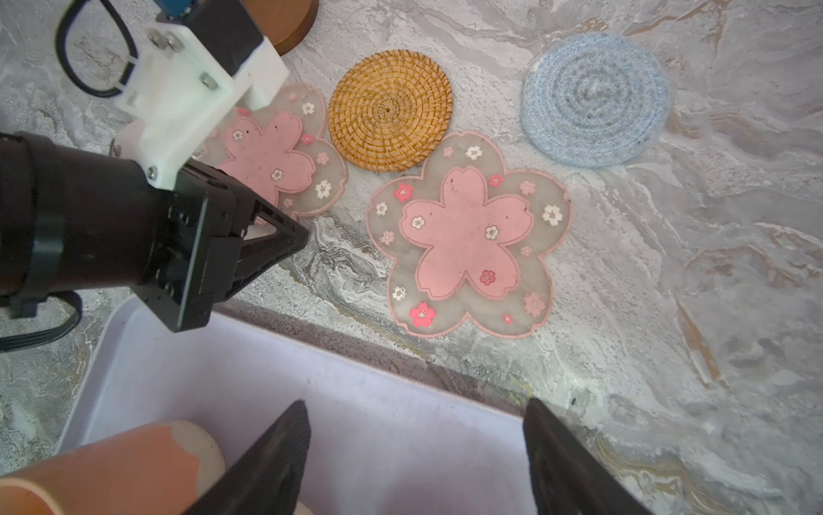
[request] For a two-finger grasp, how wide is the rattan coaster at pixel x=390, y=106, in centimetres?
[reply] Somewhere near 10.6 centimetres.
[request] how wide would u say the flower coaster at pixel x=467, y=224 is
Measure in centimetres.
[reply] About 14.7 centimetres, judging by the image.
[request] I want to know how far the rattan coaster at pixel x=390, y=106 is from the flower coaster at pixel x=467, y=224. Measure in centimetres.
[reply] 11.5 centimetres
